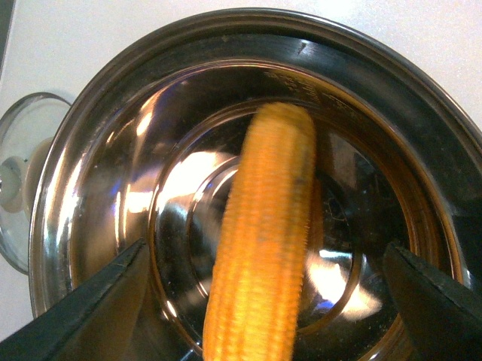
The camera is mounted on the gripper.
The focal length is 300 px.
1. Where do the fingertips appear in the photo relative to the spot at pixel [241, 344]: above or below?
Above.
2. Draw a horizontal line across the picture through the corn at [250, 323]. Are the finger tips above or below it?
Above.
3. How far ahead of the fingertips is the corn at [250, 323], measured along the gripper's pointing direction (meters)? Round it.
0.02 m.
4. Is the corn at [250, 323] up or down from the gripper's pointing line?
Down.
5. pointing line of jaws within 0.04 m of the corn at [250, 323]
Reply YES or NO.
NO.
